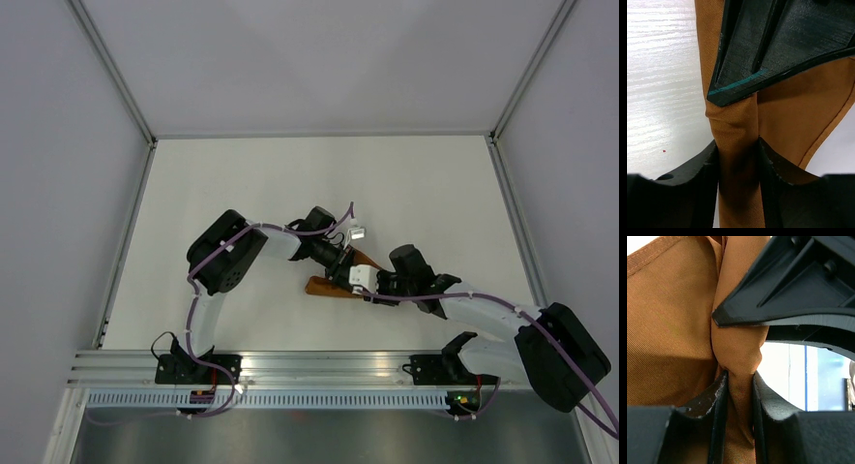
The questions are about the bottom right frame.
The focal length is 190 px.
the napkin at pixel (740, 354) range from camera = 12.8 cm
the spot at pixel (776, 395) distance from viewpoint = 9.8 cm
the napkin at pixel (740, 354) distance from the spot at pixel (741, 382) = 1.9 cm
range delta the spot at pixel (627, 259) minus the spot at pixel (817, 454) = 6.6 cm
depth reading for the spot at pixel (741, 382) = 12.9 cm
depth to the spot at pixel (701, 306) = 14.3 cm
the spot at pixel (826, 250) depth value = 9.7 cm
estimated 3D distance, the spot at pixel (826, 250) to the spot at pixel (817, 454) = 10.0 cm
